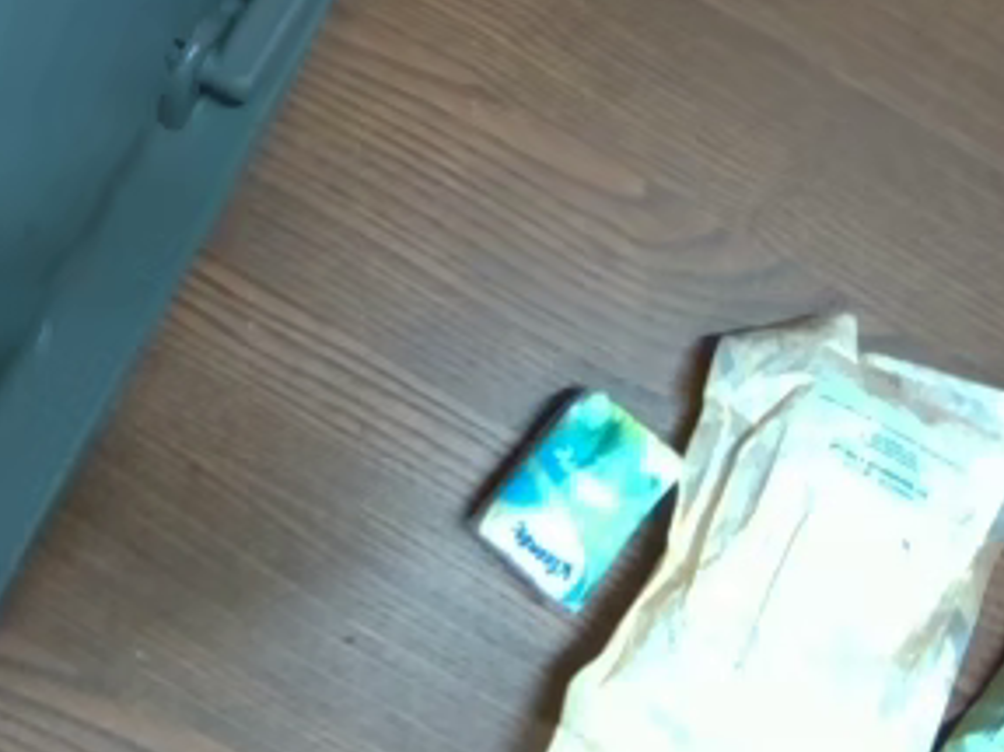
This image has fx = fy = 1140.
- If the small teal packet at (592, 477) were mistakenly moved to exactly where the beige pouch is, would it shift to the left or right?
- right
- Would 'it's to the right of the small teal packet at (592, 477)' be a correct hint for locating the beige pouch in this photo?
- yes
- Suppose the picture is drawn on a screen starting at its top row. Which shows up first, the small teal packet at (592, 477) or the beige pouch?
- the small teal packet
